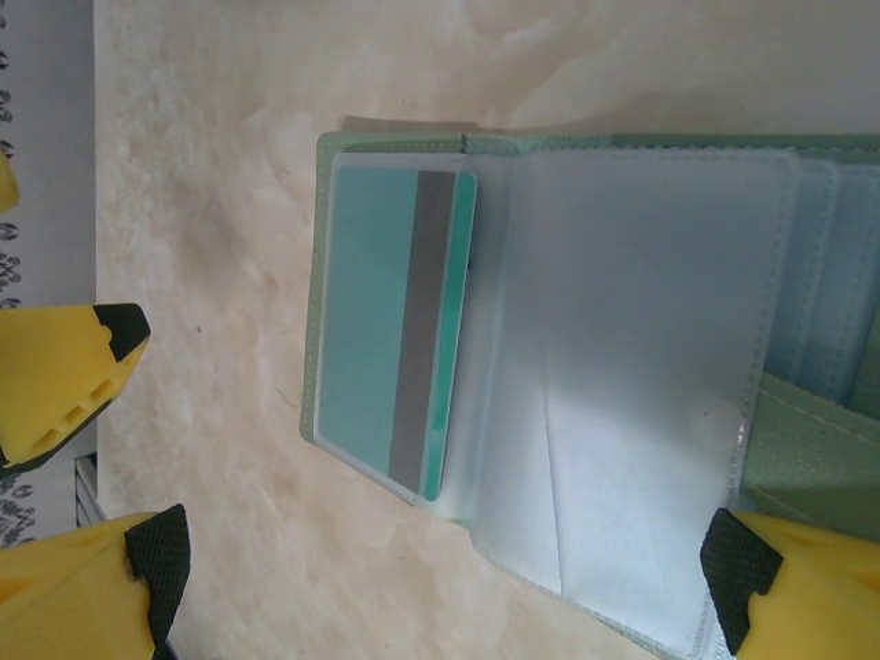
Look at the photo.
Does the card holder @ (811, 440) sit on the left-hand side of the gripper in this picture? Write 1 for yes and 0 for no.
0
